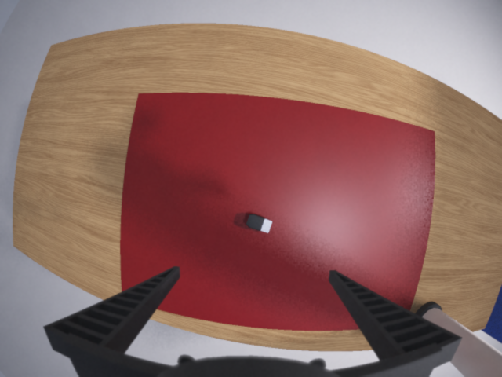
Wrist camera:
What forward advance puts the fingertips level with the plug? No need to be exact. -> about 233 mm
What forward advance puts the fingertips level with pixel x=176, y=306? No need to be exact. -> about 246 mm
What forward advance puts the fingertips level with pixel x=171, y=106? No need to be exact. -> about 266 mm
What forward advance puts the fingertips level with pixel x=179, y=258? No need to be exact. -> about 251 mm
